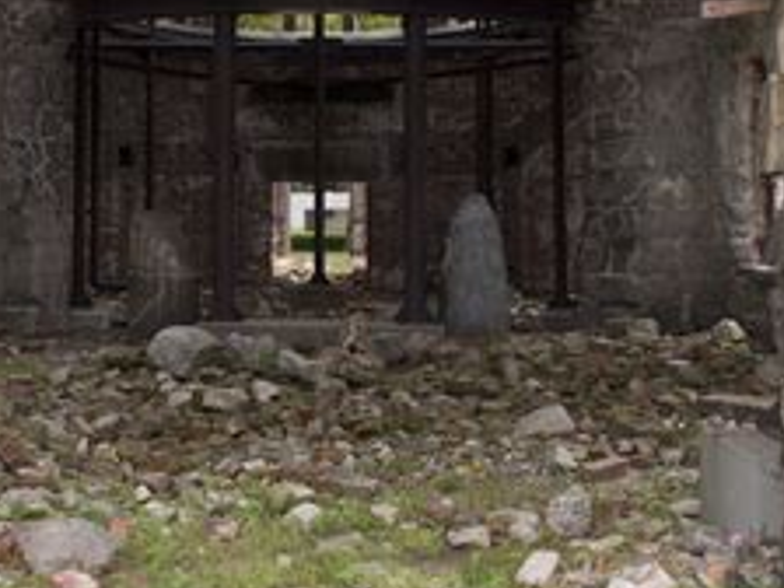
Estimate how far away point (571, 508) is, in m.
5.582
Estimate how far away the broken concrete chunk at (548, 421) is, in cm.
789.1
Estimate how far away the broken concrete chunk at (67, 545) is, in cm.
503.9
